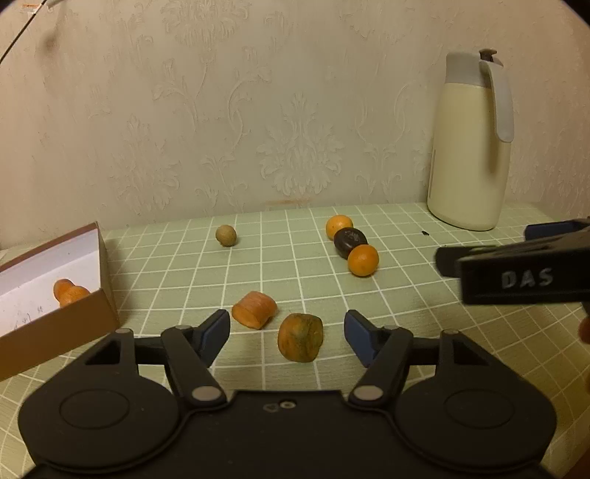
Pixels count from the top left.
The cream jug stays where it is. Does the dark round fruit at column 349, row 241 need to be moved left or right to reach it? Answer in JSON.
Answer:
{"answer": "right"}
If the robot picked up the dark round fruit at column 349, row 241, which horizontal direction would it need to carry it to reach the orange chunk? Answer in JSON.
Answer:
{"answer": "left"}
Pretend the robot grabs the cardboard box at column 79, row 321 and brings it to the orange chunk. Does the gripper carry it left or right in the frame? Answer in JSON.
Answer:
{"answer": "right"}
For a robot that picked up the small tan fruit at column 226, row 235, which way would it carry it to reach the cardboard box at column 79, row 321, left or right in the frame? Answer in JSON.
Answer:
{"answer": "left"}
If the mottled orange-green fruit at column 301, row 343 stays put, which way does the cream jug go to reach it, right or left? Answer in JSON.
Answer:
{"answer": "left"}
